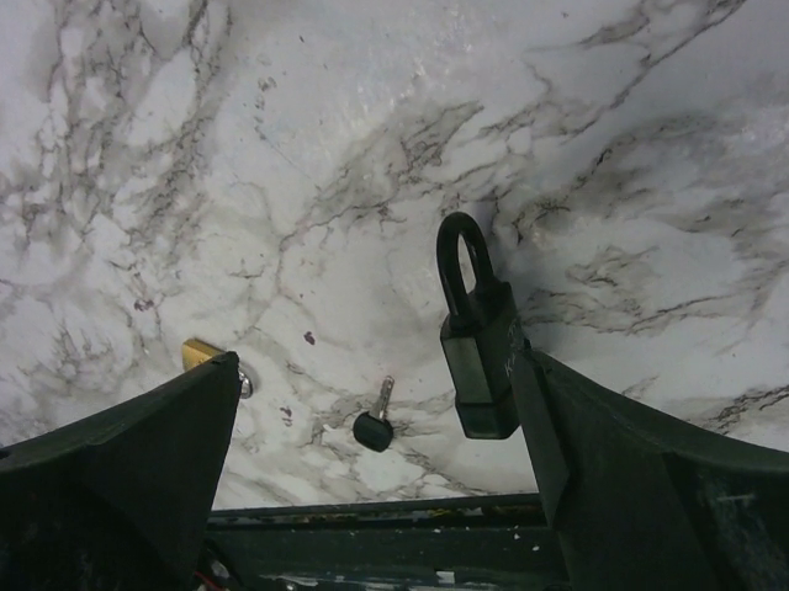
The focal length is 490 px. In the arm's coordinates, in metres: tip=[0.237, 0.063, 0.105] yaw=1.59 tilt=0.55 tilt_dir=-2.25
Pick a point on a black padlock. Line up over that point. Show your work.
Black padlock: pixel (481, 325)
Going straight down, the gripper lands at: (438, 289)
Error right in the image ≈ 0.018 m
Error up in the image ≈ -0.010 m
Image right, in the arm's axes = (cos(yaw), sin(yaw)) = (cos(1.59), sin(1.59)) = (-0.019, 1.000)
Image up, in the arm's axes = (-sin(yaw), cos(yaw)) = (-1.000, -0.019)
Move = error right * image right + error up * image up = 0.018 * (-0.019, 1.000) + (-0.010) * (-1.000, -0.019) = (0.010, 0.018) m
Goal = tip + move = (0.237, 0.063) + (0.010, 0.018) = (0.247, 0.081) m
Length of the move = sqrt(0.010^2 + 0.018^2) = 0.021 m
Lined up to begin with (within 0.02 m)? 0.021 >= 0.02, so no
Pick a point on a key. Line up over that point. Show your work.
Key: pixel (374, 431)
Going straight down, the gripper lands at: (438, 289)
Error right in the image ≈ -0.057 m
Error up in the image ≈ -0.136 m
Image right, in the arm's axes = (cos(yaw), sin(yaw)) = (cos(1.59), sin(1.59)) = (-0.019, 1.000)
Image up, in the arm's axes = (-sin(yaw), cos(yaw)) = (-1.000, -0.019)
Move = error right * image right + error up * image up = -0.057 * (-0.019, 1.000) + (-0.136) * (-1.000, -0.019) = (0.137, -0.054) m
Goal = tip + move = (0.237, 0.063) + (0.137, -0.054) = (0.374, 0.009) m
Length of the move = sqrt(0.137^2 + (-0.054)^2) = 0.147 m
Lined up to begin with (within 0.02 m)? 0.147 >= 0.02, so no
